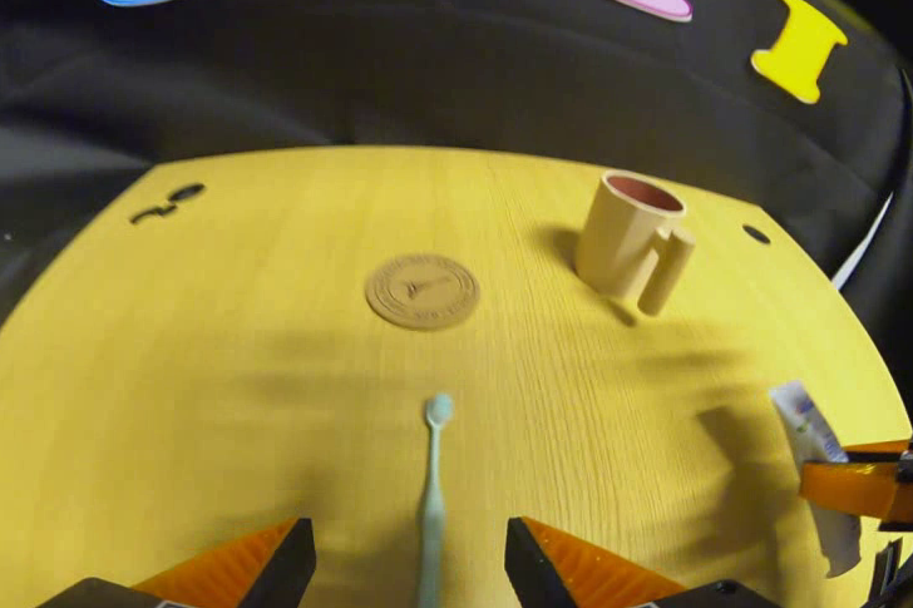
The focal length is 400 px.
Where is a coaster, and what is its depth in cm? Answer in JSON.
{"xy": [424, 291], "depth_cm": 31.4}
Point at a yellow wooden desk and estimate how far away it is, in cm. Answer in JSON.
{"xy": [176, 391], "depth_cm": 24.4}
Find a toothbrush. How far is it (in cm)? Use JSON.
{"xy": [432, 529], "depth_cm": 19.4}
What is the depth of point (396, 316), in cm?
29.6
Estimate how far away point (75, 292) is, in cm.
30.4
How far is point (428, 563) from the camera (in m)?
0.18
